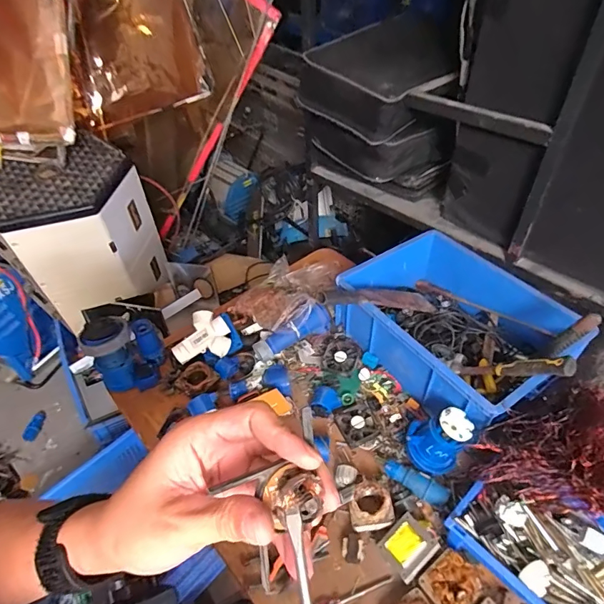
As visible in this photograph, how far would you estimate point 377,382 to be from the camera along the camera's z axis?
3.301 feet

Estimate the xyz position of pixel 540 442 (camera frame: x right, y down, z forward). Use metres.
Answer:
(0.417, 0.246, 0.721)

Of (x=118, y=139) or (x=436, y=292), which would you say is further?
(x=118, y=139)

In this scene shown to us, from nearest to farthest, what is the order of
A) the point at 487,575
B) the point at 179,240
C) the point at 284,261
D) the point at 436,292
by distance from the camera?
1. the point at 487,575
2. the point at 436,292
3. the point at 284,261
4. the point at 179,240

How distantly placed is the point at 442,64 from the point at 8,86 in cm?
125.1

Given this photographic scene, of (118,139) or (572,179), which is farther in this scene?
(118,139)

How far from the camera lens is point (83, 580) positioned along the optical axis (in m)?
0.241

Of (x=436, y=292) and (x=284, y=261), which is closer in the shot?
(x=436, y=292)

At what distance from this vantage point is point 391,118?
1.066m

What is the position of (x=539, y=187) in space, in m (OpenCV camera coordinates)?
(0.522, -0.250, 0.927)

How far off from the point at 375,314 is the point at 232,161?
70.80 inches

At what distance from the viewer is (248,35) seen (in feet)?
5.305

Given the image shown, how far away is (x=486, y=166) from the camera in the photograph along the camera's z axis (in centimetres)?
103.7

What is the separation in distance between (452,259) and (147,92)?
128.3cm

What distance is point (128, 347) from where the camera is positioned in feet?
3.308

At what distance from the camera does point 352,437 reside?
36.34 inches

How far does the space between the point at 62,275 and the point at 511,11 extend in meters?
1.418

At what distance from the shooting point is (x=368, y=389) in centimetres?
99.4

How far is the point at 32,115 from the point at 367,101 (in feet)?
3.364

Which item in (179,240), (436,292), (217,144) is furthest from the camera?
(179,240)

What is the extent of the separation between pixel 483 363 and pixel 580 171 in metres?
0.441

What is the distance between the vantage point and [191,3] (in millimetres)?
1721

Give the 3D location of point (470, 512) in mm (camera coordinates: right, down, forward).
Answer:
(305, 380, 745)
